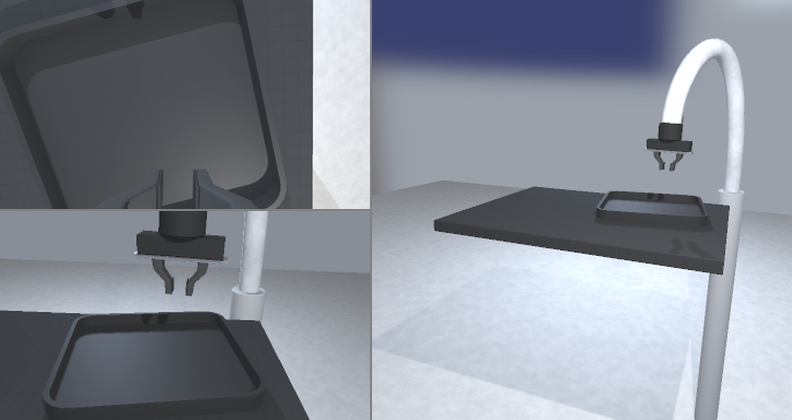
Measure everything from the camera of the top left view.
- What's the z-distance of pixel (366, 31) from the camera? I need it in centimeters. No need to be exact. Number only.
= 115
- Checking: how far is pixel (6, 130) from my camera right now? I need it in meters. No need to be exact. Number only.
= 0.25
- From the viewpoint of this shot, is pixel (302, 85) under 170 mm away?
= no
